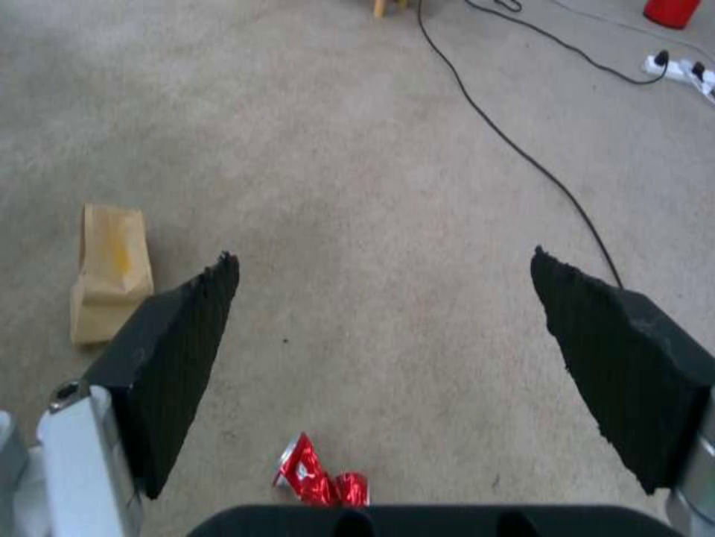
So how far away from us is the red wrapper seen at (321, 478) in this picture in inches?
16 inches.

Is the camera more than 10 inches away from the brown bag seen at (111, 271)? Answer yes or no.
Yes.

I'm wondering how far the brown bag seen at (111, 271) is from the red wrapper seen at (321, 478). Use inches.
13 inches.

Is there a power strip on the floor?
Yes, at the top right.

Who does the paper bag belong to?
The photo doesn't show who owns the bag, so I can't tell.

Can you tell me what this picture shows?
A gripper with two black fingers is held over a light, carpet-like floor with a brown paper bag, a crumpled shiny red item, a dark cable and a white power strip.

